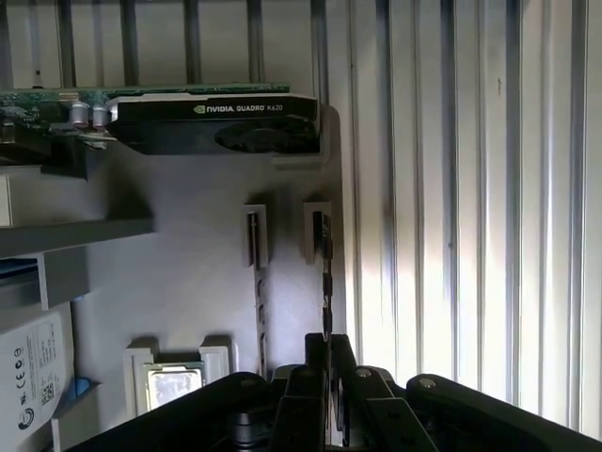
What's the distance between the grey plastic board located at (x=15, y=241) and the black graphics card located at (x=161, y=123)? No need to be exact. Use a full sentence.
The vector from the grey plastic board located at (x=15, y=241) to the black graphics card located at (x=161, y=123) has a length of 0.07 m.
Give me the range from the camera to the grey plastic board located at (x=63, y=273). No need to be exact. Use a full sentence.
The camera's distance to the grey plastic board located at (x=63, y=273) comes out to 0.21 m.
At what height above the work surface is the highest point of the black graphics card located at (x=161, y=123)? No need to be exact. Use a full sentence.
The top of the black graphics card located at (x=161, y=123) is 0.08 m above the work surface.
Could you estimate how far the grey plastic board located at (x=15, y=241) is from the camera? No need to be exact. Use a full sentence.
The depth of the grey plastic board located at (x=15, y=241) is 0.12 m.
